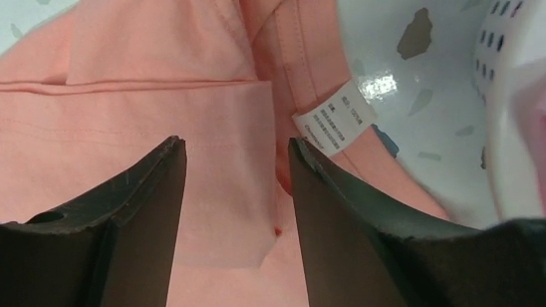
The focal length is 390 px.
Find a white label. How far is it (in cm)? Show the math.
Location: (334, 125)
Opposite edges: (324, 101), (350, 143)
Apparent size = sqrt((350 - 324)^2 + (143 - 101)^2) = 49 px
True size: about 2.4 cm
Distance = focal length * true size / apparent size = 390 * 2.4 / 49 = 19.1 cm
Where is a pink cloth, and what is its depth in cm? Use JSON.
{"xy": [209, 43], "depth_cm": 16.9}
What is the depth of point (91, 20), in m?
0.183
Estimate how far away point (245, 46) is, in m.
0.167
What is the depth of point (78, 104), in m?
0.195
